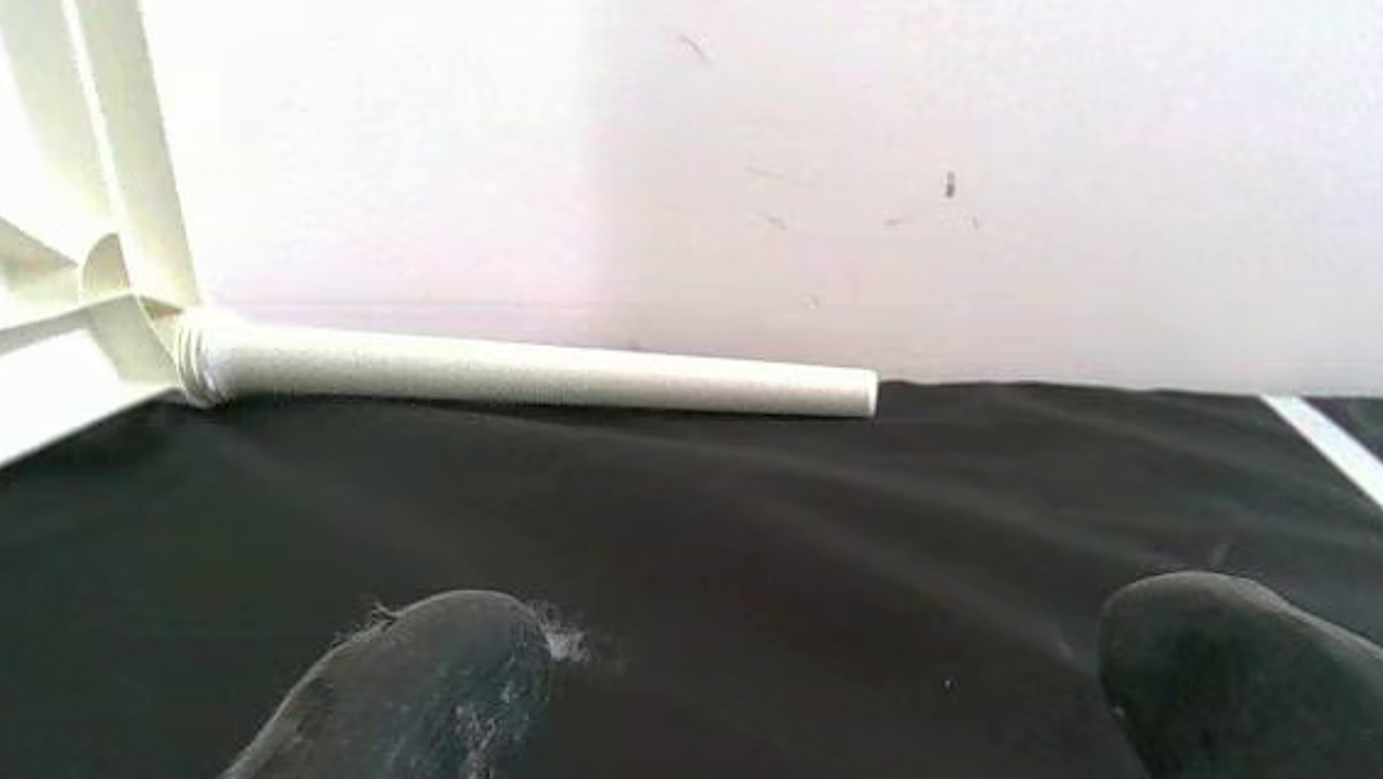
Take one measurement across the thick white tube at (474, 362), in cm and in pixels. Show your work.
Actual size ≈ 37.6 cm
Edges: (176, 357), (867, 370)
Size in pixels = √((867 - 176)² + (370 - 357)²) = 691 px
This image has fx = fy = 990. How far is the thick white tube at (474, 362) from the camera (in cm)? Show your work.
Distance = focal length · actual size / size in pixels = 990 · 37.6 / 691 = 53.9 cm
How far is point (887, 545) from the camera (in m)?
0.412
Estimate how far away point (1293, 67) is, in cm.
53.4
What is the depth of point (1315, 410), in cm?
58.3
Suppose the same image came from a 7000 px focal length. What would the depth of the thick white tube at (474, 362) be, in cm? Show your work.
Distance = focal length · actual size / size in pixels = 7000 · 37.6 / 691 = 380.9 cm
